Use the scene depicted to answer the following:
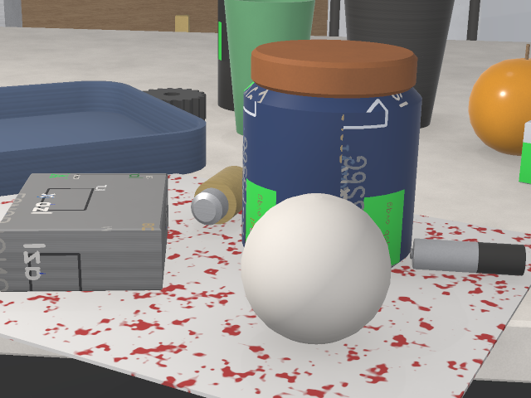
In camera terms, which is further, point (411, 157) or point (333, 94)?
point (411, 157)

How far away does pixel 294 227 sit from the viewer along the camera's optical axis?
0.32 metres

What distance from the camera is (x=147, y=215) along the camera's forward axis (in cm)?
39.7

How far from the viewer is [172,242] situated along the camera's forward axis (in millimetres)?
446

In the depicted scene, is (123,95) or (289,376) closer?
(289,376)

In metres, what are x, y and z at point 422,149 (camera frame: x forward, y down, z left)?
(0.639, -0.035, -0.111)

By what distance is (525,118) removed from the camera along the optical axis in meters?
0.59

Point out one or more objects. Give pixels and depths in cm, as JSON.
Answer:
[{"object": "jar", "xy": [333, 131], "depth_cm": 37.6}, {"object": "ball", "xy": [315, 269], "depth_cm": 31.3}]

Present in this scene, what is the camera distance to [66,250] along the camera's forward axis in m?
0.38

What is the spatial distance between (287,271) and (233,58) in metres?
0.36

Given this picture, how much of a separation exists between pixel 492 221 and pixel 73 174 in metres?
0.23

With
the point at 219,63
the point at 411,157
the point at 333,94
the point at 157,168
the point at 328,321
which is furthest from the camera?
the point at 219,63

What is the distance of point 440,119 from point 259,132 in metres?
0.37

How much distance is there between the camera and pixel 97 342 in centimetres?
34.1

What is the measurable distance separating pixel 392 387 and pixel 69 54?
793 millimetres

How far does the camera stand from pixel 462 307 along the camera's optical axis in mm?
379

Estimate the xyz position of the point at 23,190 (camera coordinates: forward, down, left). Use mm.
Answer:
(428, -4, 115)

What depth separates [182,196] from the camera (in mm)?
517
